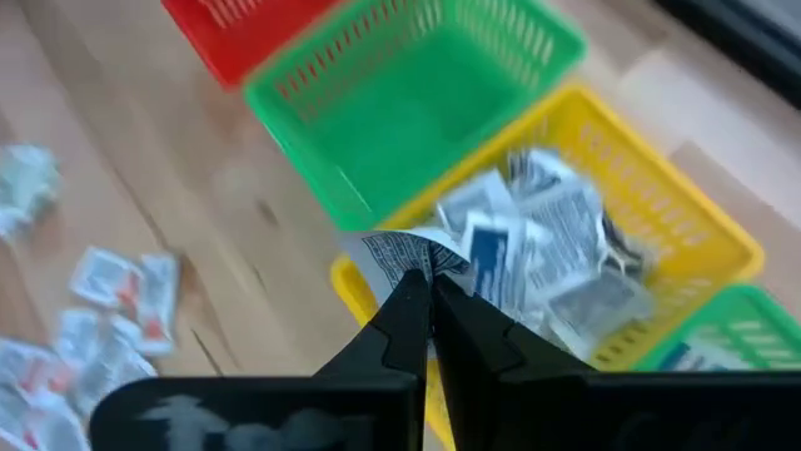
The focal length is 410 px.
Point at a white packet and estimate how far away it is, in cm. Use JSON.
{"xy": [107, 277], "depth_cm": 28.1}
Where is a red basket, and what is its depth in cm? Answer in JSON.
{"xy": [238, 30], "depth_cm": 30.8}
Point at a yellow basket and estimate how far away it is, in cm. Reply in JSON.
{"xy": [663, 212], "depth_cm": 19.6}
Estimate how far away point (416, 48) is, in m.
0.279
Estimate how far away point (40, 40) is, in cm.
34.5
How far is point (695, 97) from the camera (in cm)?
24.5
